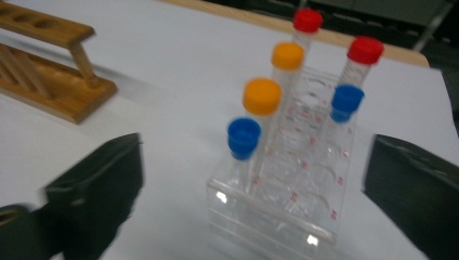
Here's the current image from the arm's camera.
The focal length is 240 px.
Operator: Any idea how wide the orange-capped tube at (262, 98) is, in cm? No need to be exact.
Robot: Just about 2 centimetres.
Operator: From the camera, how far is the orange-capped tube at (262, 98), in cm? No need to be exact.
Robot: About 12 centimetres.
